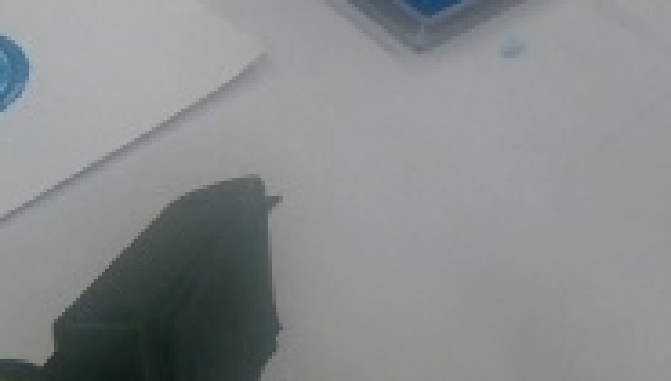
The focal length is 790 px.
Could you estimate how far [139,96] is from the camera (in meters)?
0.224

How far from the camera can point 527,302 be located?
19.0 centimetres

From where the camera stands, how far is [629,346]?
184mm

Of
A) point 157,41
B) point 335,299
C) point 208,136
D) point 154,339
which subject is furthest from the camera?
point 157,41

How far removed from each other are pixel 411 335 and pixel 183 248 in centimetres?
10.7

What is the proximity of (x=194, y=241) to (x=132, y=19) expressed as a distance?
0.571 ft

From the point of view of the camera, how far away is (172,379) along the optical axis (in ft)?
0.242

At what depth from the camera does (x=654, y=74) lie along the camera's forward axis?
0.256m

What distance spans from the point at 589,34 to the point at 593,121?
4.6cm

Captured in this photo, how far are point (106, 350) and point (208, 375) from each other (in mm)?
14

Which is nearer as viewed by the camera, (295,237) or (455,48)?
(295,237)

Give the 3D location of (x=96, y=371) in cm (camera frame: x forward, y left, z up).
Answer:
(7.2, 2.0, -1.6)

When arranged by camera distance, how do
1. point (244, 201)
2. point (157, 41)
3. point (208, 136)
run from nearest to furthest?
point (244, 201), point (208, 136), point (157, 41)

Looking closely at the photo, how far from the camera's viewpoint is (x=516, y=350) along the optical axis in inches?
7.12

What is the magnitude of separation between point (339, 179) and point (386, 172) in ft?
0.044

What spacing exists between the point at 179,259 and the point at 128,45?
16.8 cm

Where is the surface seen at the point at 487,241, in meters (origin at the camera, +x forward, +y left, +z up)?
(0.202, -0.040, -0.013)

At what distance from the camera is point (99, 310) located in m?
0.074

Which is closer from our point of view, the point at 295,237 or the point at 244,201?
the point at 244,201

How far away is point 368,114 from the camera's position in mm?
229

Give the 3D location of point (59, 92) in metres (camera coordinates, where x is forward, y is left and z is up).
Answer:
(0.222, 0.071, 0.026)

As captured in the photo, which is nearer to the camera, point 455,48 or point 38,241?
point 38,241

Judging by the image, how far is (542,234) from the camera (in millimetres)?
205
